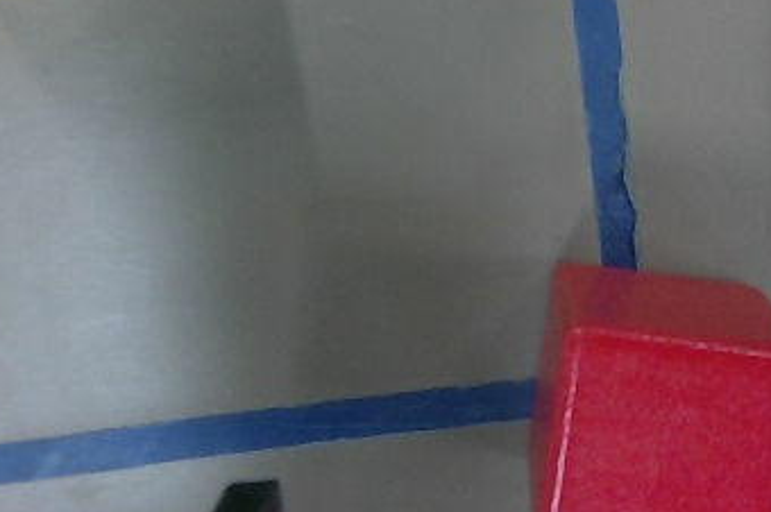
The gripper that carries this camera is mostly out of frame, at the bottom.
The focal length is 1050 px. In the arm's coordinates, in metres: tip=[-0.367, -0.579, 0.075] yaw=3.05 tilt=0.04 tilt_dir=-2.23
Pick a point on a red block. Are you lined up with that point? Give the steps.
Red block: at (676, 379)
Spot straight below the gripper: (577, 413)
Gap right in the picture ≈ 0.019 m
Gap up in the picture ≈ 0.006 m
Picture right, in the arm's axes = (cos(yaw), sin(yaw)) = (cos(3.05), sin(3.05)) = (-0.996, 0.091)
Picture up, in the arm's axes = (-sin(yaw), cos(yaw)) = (-0.091, -0.996)
Move = gap right · picture right + gap up · picture up = 0.019 · (-0.996, 0.091) + 0.006 · (-0.091, -0.996) = (-0.019, -0.004) m
Goal = tip + move = (-0.367, -0.579) + (-0.019, -0.004) = (-0.386, -0.583) m
Distance to move = √((-0.019)² + (-0.004)²) = 0.019 m
Lined up (within 0.02 m)? 0.019 < 0.02, so yes
